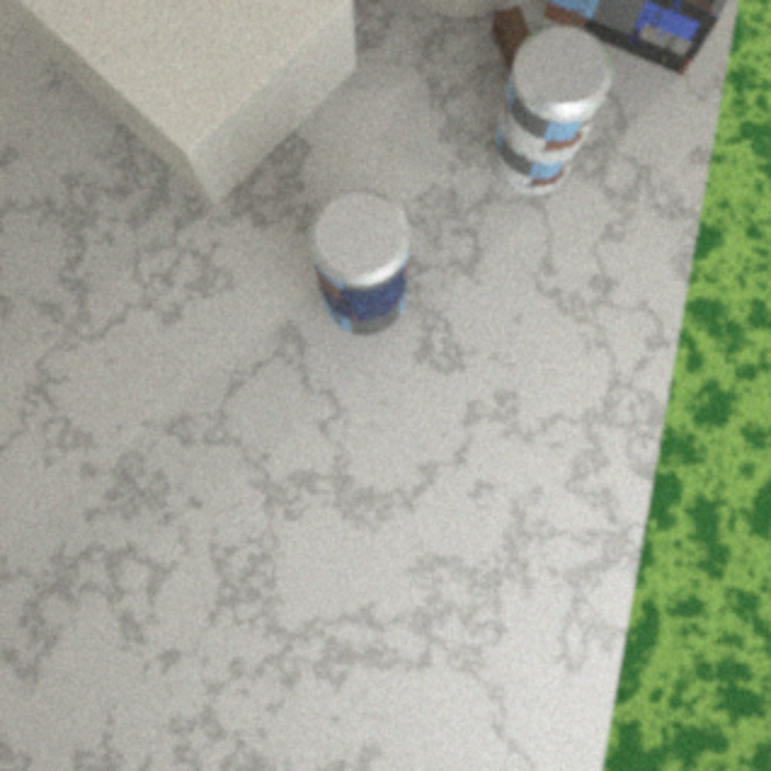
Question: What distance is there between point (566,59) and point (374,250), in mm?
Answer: 148mm

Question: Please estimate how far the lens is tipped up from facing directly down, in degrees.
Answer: 9 deg

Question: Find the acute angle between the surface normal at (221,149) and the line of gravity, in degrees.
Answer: 90 deg

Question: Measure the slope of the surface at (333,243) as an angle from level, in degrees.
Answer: 1 deg

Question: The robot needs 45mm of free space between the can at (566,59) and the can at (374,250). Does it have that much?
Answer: yes

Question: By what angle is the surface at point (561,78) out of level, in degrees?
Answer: 0 deg

